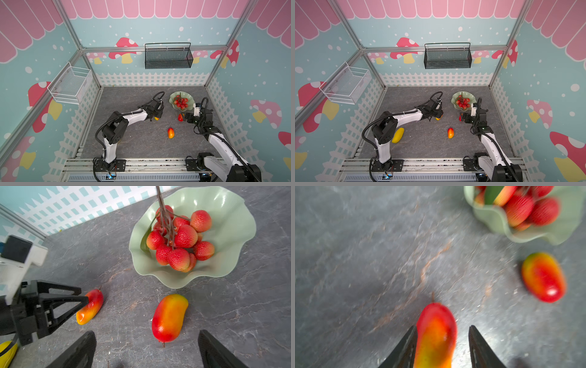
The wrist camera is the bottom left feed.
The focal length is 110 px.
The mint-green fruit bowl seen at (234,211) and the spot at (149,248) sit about 16.5cm from each other.
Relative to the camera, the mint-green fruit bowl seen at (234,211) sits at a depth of 19.7cm.
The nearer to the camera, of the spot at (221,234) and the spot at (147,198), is the spot at (221,234).
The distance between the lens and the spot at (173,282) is 19.8cm.
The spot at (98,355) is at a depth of 25.9cm.
